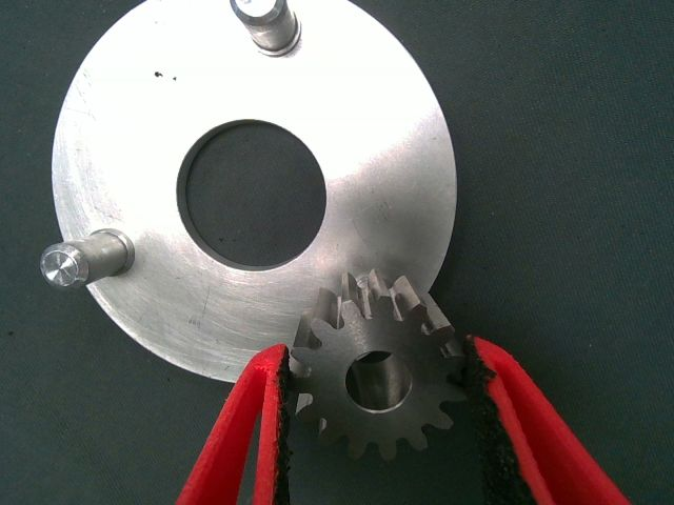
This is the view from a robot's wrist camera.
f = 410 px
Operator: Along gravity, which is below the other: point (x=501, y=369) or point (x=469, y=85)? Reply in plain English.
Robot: It's point (x=469, y=85).
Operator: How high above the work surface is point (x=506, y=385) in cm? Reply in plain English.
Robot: It's 6.6 centimeters up.
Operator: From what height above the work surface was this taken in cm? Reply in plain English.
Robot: It's 14.2 centimeters up.
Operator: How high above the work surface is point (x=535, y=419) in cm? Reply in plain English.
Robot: It's 7.5 centimeters up.
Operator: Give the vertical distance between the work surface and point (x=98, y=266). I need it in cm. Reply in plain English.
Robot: Its height is 2.5 centimeters.
